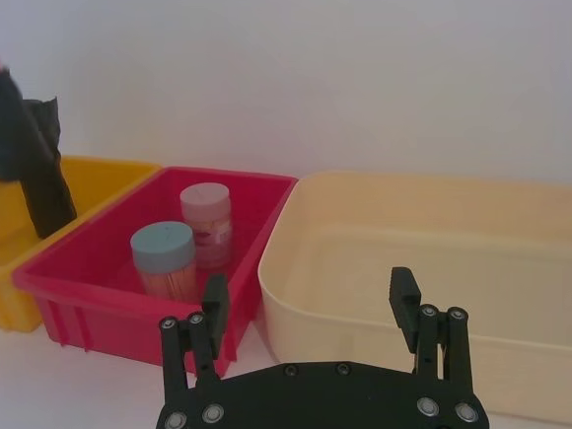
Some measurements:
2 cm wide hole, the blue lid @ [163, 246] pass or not no
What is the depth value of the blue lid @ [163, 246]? 30.3 cm
